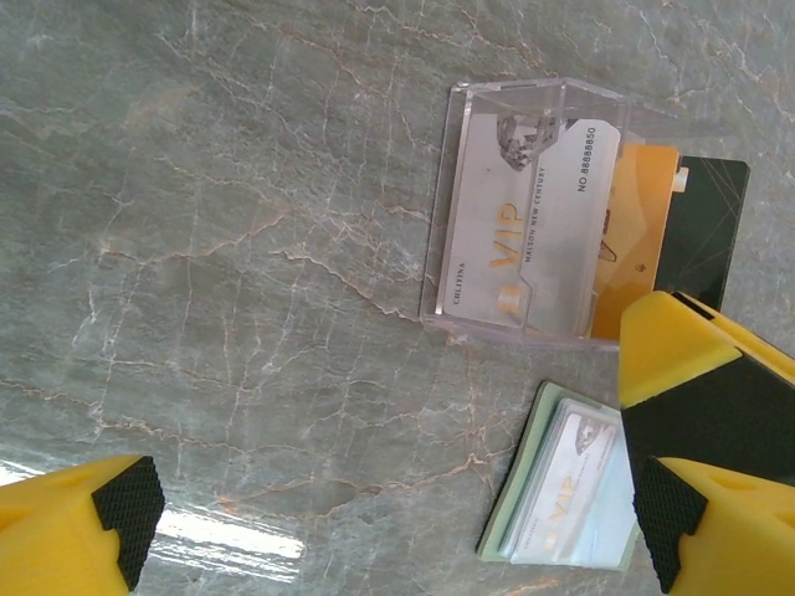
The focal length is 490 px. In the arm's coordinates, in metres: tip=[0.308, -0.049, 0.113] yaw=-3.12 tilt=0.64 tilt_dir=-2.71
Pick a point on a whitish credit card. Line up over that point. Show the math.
Whitish credit card: pixel (565, 484)
Going straight down, the gripper lands at: (239, 348)
Offset right in the picture ≈ 0.174 m
Offset up in the picture ≈ -0.113 m
Picture right, in the arm's axes = (cos(yaw), sin(yaw)) = (cos(-3.12), sin(-3.12)) = (-1.000, -0.022)
Picture up, in the arm's axes = (-sin(yaw), cos(yaw)) = (0.022, -1.000)
Move = offset right × picture right + offset up × picture up = 0.174 × (-1.000, -0.022) + (-0.113) × (0.022, -1.000) = (-0.176, 0.109) m
Target = tip + move = (0.308, -0.049) + (-0.176, 0.109) = (0.132, 0.060) m
Length of the move = √((-0.176)² + 0.109²) = 0.207 m
Lined up before the move (within 0.02 m)? 0.207 ≥ 0.02, so no
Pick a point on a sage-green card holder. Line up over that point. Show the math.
Sage-green card holder: pixel (507, 517)
Going straight down, the gripper lands at: (239, 348)
Offset right in the picture ≈ 0.134 m
Offset up in the picture ≈ -0.122 m
Picture right, in the arm's axes = (cos(yaw), sin(yaw)) = (cos(-3.12), sin(-3.12)) = (-1.000, -0.022)
Picture up, in the arm's axes = (-sin(yaw), cos(yaw)) = (0.022, -1.000)
Move = offset right × picture right + offset up × picture up = 0.134 × (-1.000, -0.022) + (-0.122) × (0.022, -1.000) = (-0.137, 0.119) m
Target = tip + move = (0.308, -0.049) + (-0.137, 0.119) = (0.171, 0.070) m
Length of the move = √((-0.137)² + 0.119²) = 0.181 m
Lined up before the move (within 0.02 m)? 0.181 ≥ 0.02, so no
